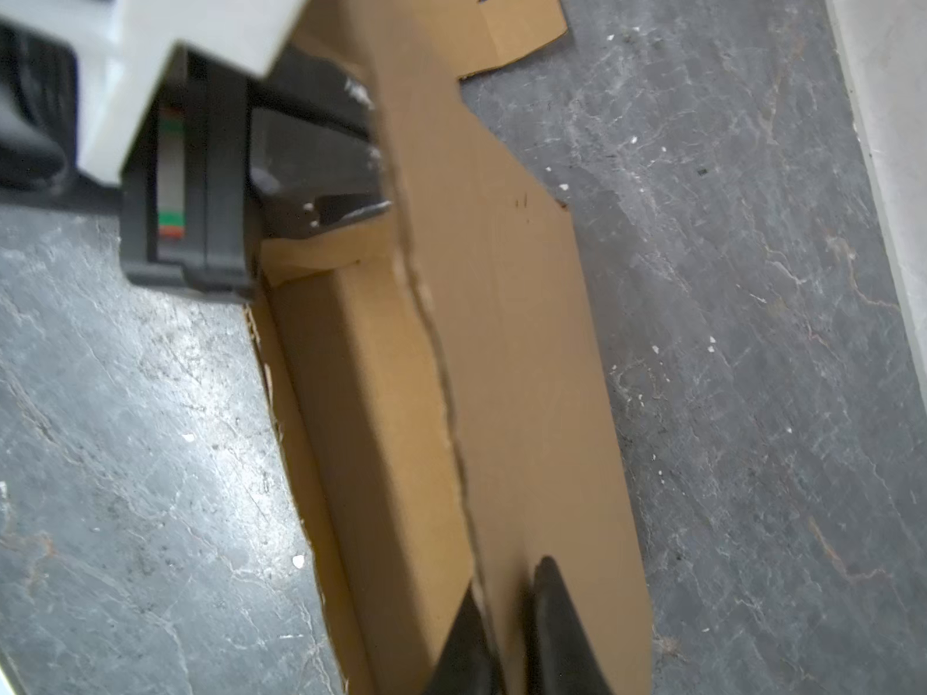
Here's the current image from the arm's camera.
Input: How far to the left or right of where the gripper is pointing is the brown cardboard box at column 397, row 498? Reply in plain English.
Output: 0.076 meters to the left.
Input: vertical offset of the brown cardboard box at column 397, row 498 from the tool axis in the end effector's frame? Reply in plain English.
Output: Go 0.109 meters down.
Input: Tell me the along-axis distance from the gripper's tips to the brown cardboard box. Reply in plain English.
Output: Around 0.128 meters forward.
